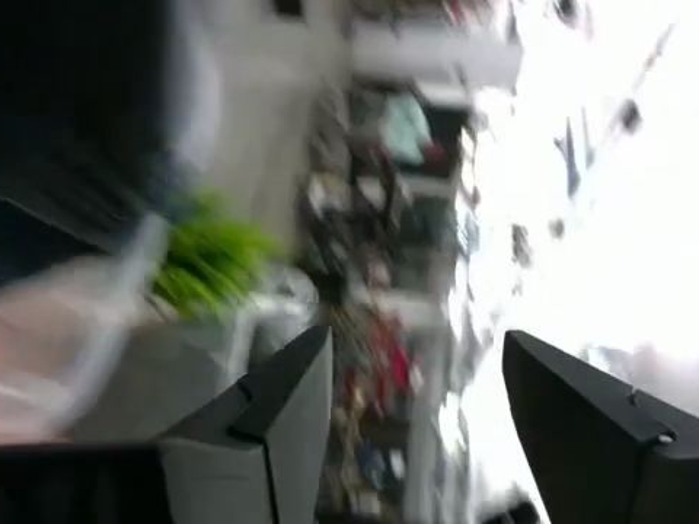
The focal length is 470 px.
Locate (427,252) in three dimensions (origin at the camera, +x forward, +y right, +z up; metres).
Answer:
(4.173, 0.700, 0.083)

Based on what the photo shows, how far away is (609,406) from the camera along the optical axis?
6.6 cm

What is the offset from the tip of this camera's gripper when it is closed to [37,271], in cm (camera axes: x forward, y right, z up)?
(9.5, -14.7, 1.6)

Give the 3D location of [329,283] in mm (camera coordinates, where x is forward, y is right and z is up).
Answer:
(4091, -162, -183)

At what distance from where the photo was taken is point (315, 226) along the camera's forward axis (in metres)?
4.22

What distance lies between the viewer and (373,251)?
417.6 centimetres

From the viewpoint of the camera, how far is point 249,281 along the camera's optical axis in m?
0.36

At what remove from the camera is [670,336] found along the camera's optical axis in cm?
282.2

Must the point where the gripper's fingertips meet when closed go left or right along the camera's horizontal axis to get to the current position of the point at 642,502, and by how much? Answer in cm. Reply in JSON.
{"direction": "right", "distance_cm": 2.0}

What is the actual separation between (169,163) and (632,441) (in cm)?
21.7

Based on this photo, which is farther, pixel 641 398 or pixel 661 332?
pixel 661 332

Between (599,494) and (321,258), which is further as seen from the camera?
(321,258)

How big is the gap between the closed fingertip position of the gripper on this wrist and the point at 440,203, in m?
4.27

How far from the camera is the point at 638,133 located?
2.70 metres

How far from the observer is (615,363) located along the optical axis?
3280 millimetres

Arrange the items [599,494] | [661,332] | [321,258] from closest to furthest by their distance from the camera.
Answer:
[599,494], [661,332], [321,258]

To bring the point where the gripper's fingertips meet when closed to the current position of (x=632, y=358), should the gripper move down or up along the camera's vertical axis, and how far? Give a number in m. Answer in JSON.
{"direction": "down", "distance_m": 0.658}

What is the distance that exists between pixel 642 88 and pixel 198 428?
10.245 ft

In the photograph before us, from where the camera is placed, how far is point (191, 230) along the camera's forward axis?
350 mm

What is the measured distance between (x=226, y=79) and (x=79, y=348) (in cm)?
255.5

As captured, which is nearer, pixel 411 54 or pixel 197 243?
pixel 197 243

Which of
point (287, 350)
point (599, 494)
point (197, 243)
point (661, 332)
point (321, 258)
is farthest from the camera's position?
point (321, 258)

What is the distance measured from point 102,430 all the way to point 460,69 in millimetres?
4868

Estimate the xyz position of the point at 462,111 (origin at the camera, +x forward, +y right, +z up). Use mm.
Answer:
(4478, 1090, 1449)

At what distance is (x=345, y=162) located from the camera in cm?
437.6

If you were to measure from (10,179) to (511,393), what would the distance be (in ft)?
0.70

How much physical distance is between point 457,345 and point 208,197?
381.3 cm
